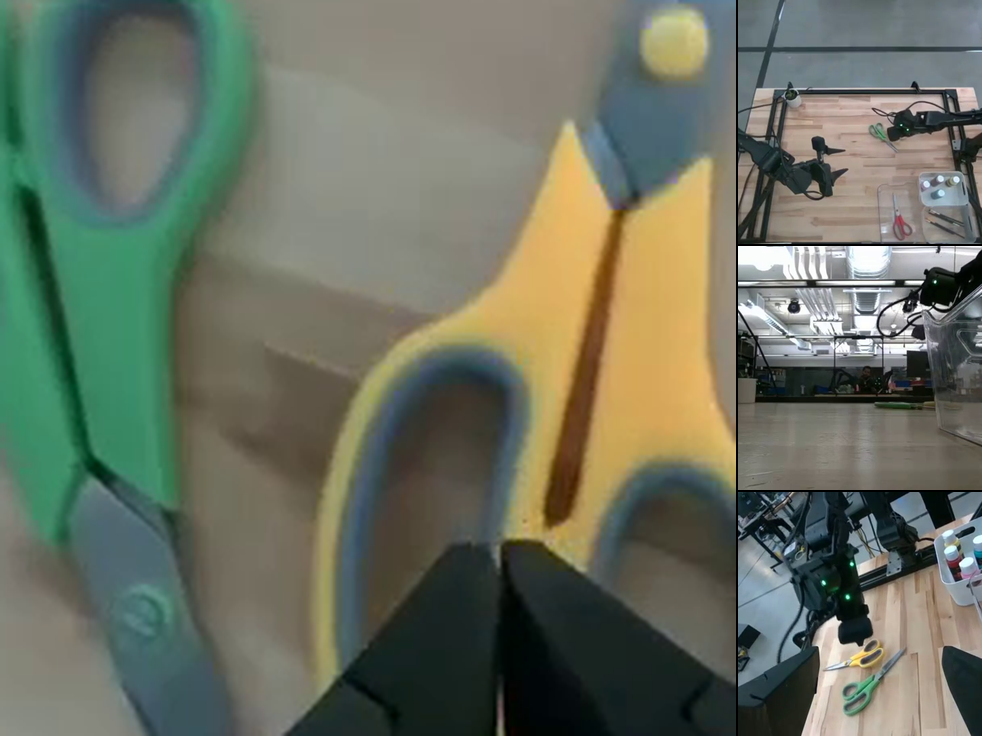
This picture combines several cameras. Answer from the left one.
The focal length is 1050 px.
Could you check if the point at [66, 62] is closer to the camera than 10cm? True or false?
false

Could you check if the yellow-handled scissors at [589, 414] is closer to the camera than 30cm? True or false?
true

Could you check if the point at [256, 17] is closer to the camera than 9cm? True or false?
false

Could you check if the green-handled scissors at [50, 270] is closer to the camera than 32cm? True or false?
true

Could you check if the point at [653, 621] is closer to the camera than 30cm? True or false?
true

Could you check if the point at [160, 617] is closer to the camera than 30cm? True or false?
true

